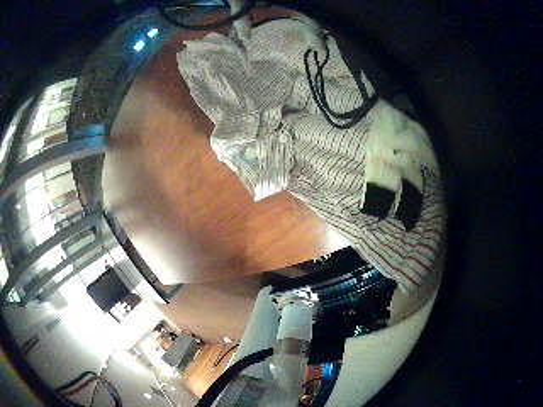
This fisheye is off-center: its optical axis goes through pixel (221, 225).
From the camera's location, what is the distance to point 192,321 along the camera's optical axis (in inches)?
123.80

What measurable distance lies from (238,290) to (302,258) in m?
1.525

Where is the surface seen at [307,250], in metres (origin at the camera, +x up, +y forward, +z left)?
(-0.042, 0.190, -0.150)

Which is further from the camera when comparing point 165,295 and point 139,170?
point 165,295

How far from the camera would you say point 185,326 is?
3.951 metres

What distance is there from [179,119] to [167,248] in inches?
13.67

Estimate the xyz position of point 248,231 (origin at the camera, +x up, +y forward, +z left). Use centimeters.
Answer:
(-1.1, 22.7, -5.1)

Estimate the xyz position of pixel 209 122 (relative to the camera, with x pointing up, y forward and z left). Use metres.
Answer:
(0.167, 0.170, 0.018)

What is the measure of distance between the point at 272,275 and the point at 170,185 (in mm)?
1235

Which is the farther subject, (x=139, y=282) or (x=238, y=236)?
(x=139, y=282)

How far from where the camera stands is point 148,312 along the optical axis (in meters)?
4.873

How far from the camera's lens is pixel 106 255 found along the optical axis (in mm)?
1325

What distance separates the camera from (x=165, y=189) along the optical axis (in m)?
0.275

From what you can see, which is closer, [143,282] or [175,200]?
[175,200]

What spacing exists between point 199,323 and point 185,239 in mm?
3806

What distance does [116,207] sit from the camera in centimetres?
46.3

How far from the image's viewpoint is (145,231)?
40.7cm

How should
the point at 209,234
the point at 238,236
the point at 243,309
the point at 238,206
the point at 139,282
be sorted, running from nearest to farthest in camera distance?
the point at 238,206 → the point at 238,236 → the point at 209,234 → the point at 139,282 → the point at 243,309

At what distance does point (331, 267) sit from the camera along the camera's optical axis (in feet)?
0.854

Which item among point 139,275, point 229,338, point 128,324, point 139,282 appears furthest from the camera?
point 128,324

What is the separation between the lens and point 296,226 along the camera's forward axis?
0.605ft

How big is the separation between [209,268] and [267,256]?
6.37 inches

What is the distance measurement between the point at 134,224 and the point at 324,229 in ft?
1.831
